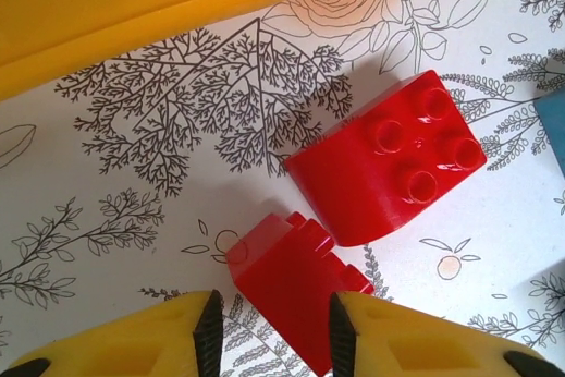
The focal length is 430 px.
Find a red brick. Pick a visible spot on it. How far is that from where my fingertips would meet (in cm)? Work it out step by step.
Where the fingertips would meet: at (276, 310), depth ≈ 9.4 cm
Red brick: at (292, 291), depth ≈ 10.4 cm
Forward = object depth - fingertip depth = 10.4 - 9.4 = 1.0 cm
Right of the fingertips ≈ 0.4 cm
Down from the fingertips ≈ -0.1 cm
Straight-line distance = sqrt(forward^2 + right^2 + down^2) = sqrt(1.0^2 + 0.4^2 + (-0.1)^2) = 1.1 cm
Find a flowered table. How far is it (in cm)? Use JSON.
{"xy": [46, 220], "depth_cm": 11.8}
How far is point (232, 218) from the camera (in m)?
0.127
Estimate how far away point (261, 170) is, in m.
0.129
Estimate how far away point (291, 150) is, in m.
0.130
